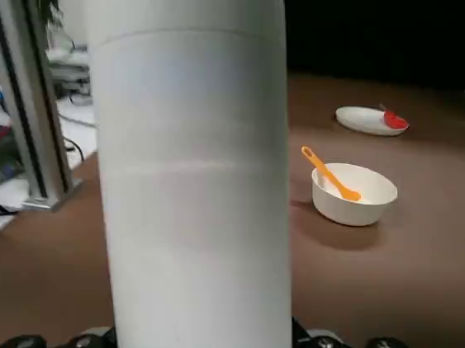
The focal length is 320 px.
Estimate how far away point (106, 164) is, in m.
0.09
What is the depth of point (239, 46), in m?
0.08
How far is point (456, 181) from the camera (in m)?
0.59
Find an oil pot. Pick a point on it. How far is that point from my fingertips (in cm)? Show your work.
Where the fingertips would meet: pixel (216, 306), depth ≈ 15.6 cm
Oil pot: pixel (195, 199), depth ≈ 8.2 cm
Forward = object depth - fingertip depth = 8.2 - 15.6 = -7.4 cm
Right of the fingertips ≈ -0.1 cm
Down from the fingertips ≈ -5.1 cm
Straight-line distance = √(forward² + right² + down²) = √((-7.4)² + (-0.1)² + (-5.1)²) = 9.0 cm
